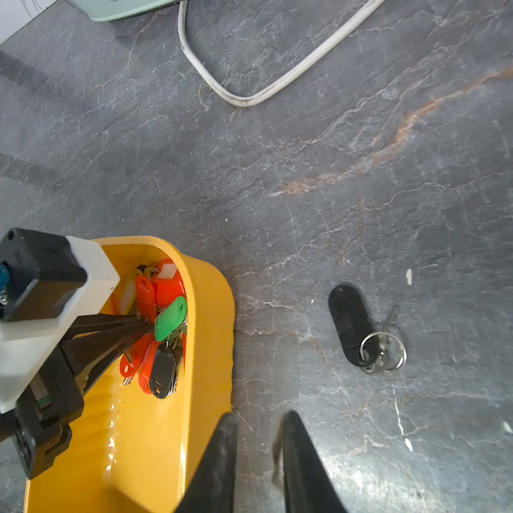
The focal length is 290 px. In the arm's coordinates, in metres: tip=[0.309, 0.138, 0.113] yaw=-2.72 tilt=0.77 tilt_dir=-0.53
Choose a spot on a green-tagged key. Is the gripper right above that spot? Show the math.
Green-tagged key: at (172, 317)
Where the gripper would land: (341, 359)
Gap right in the picture ~ -0.130 m
Gap up in the picture ~ 0.022 m
Picture right, in the arm's axes = (cos(yaw), sin(yaw)) = (cos(-2.72), sin(-2.72)) = (-0.912, -0.409)
Picture up, in the arm's axes = (-sin(yaw), cos(yaw)) = (0.409, -0.912)
Move = gap right * picture right + gap up * picture up = -0.130 * (-0.912, -0.409) + 0.022 * (0.409, -0.912) = (0.128, 0.033) m
Goal = tip + move = (0.309, 0.138) + (0.128, 0.033) = (0.437, 0.171) m
Distance to move = sqrt(0.128**2 + 0.033**2) = 0.132 m
Lined up (within 0.02 m)? 0.132 >= 0.02, so no
